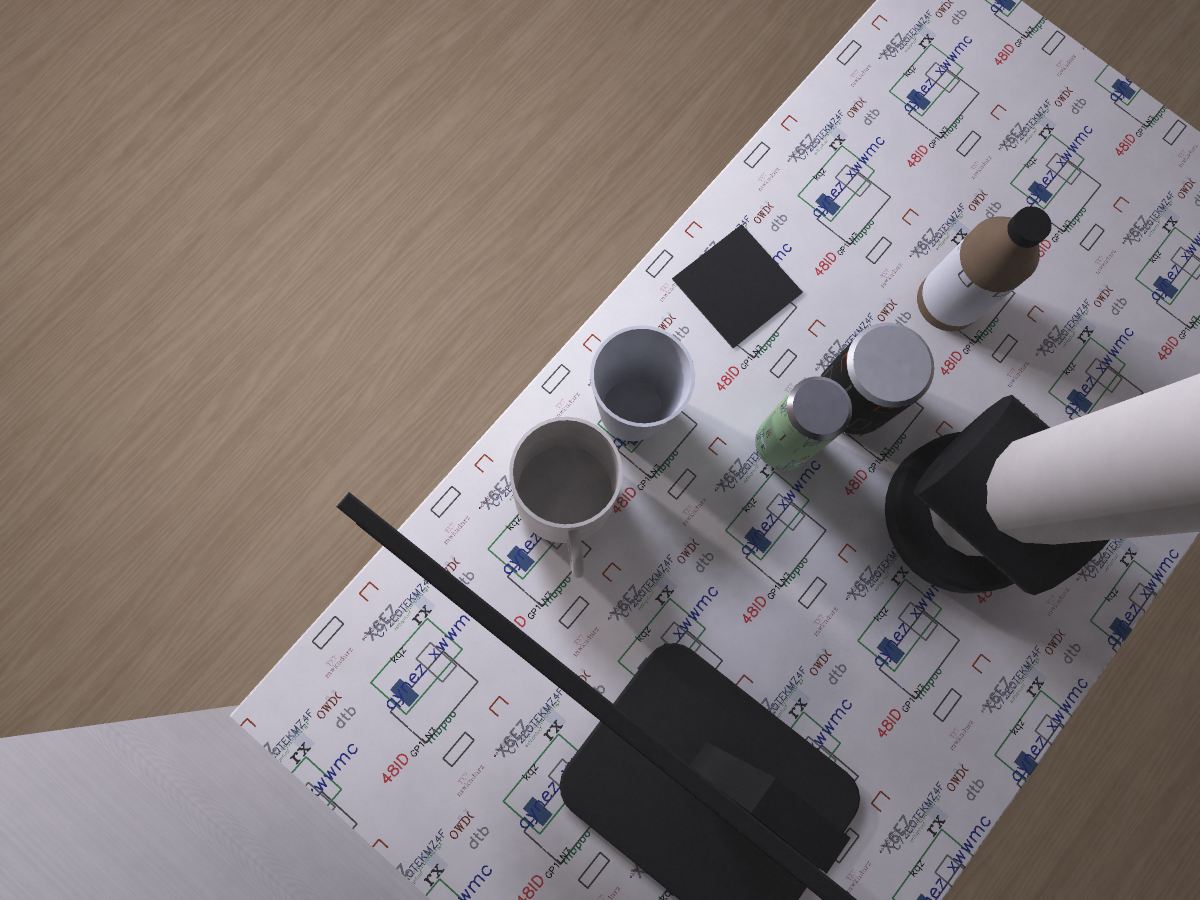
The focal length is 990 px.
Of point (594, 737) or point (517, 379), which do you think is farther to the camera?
point (517, 379)

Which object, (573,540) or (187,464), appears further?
(187,464)

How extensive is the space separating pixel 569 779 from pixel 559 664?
482mm

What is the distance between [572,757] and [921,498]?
0.367 m

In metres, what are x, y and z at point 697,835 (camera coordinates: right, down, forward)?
(0.082, 0.325, 0.835)

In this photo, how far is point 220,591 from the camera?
1.694m

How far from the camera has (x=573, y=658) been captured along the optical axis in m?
0.871

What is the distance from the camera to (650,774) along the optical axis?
0.844 metres

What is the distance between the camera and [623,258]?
1.855m

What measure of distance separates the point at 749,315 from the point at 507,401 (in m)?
0.900

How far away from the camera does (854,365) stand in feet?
2.701

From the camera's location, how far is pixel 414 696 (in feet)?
2.814

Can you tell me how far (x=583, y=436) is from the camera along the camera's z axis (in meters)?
0.855

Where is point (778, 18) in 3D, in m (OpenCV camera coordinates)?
(0.356, -0.860, 1.977)

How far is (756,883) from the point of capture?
2.722ft

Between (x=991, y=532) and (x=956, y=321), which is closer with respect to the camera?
(x=991, y=532)

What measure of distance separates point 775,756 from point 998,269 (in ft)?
1.482

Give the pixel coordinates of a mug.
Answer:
(565, 482)

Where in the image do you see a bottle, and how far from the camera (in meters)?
[983,269], 0.831 meters
